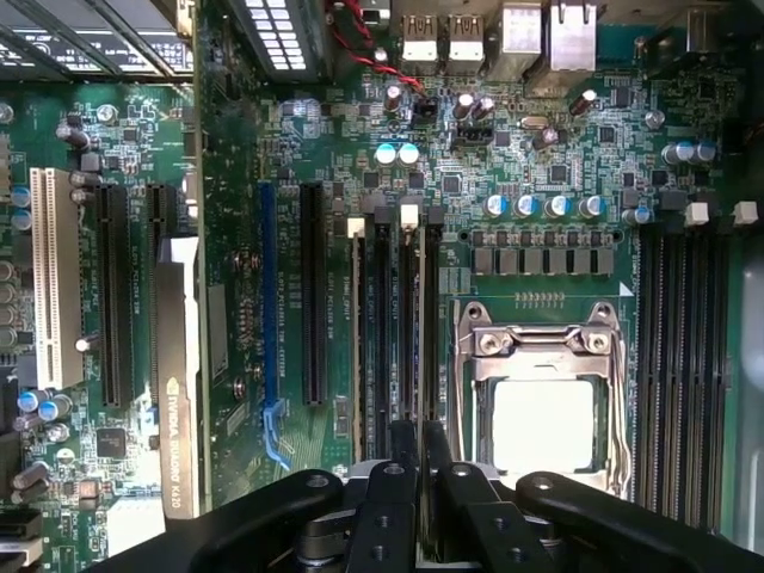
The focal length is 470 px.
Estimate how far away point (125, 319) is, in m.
0.192
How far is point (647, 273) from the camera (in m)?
0.196
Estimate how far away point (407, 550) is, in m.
0.075
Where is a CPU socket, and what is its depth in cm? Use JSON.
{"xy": [543, 412], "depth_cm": 19.6}
